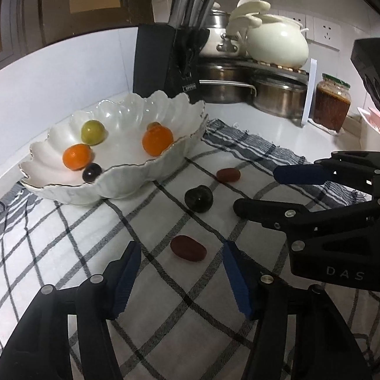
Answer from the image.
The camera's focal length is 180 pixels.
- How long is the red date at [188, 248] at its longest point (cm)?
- I'd put the red date at [188, 248] at 3.2 cm.
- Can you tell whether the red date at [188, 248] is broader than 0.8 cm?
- yes
